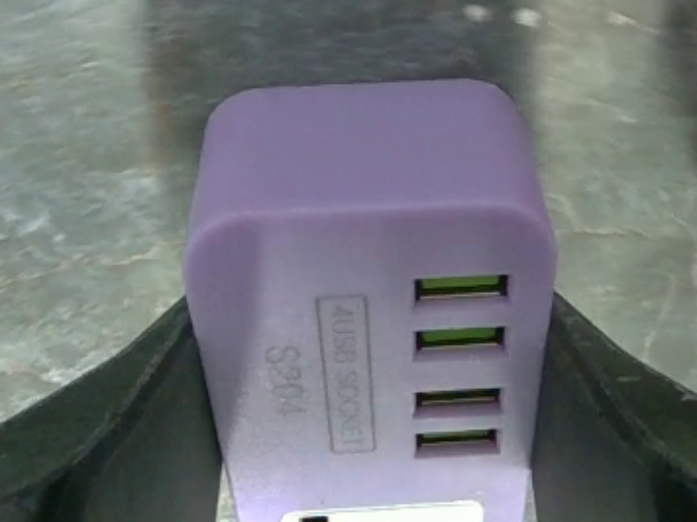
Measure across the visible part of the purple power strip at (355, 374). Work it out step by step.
Physical size ≈ 4.6 cm
Endpoints: (207, 374), (538, 374)
Size in pixels = 538 - 207 = 331 px
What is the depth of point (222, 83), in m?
0.127
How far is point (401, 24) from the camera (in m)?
0.123
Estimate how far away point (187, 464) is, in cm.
10.9
